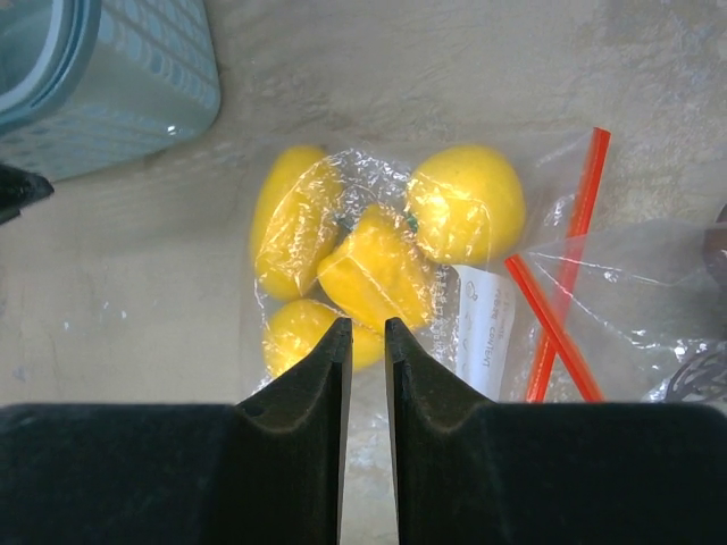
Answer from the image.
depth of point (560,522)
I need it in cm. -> 2.9 cm
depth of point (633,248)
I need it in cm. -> 28.6 cm
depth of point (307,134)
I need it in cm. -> 36.9 cm
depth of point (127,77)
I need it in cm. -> 26.2 cm
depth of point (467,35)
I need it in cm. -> 33.3 cm
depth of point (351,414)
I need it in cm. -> 38.0 cm
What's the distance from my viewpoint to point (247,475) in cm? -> 4.1 cm
